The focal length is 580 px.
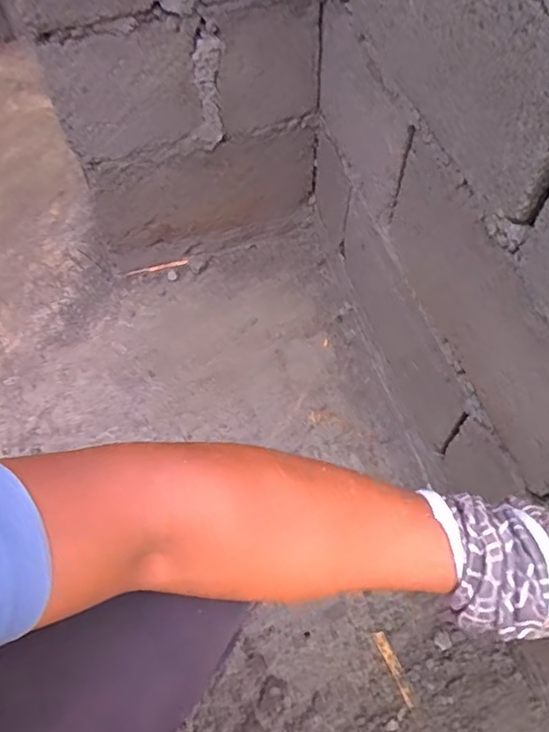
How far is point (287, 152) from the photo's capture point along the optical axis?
3.409 ft

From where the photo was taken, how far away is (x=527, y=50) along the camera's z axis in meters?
0.470

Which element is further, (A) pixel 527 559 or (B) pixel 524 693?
(B) pixel 524 693

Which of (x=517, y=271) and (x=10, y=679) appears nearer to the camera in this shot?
(x=10, y=679)

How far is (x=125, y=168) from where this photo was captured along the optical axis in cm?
92.7

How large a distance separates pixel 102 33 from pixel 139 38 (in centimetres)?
6.4

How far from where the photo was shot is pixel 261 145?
100.6 cm

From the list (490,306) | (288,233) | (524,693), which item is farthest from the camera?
(288,233)

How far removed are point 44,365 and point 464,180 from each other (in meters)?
0.758

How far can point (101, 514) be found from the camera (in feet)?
0.958

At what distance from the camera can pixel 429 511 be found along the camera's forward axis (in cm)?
36.9

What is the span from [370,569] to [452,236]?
444 mm

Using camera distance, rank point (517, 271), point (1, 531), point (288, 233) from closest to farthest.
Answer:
point (1, 531) → point (517, 271) → point (288, 233)

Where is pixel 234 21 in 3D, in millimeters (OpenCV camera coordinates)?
(-58, -501, 850)

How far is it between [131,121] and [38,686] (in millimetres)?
747

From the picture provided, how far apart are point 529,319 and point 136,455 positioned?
41.3 centimetres

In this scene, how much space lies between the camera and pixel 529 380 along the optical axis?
1.912 feet

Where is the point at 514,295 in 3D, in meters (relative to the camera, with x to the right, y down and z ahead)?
(0.236, -0.069, 0.573)

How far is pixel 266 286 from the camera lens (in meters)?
1.130

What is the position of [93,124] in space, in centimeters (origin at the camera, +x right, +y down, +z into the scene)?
(-26.0, -34.6, 83.9)

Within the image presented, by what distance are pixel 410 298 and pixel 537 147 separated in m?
0.339

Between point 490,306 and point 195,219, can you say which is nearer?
point 490,306

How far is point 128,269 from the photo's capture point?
3.637 ft
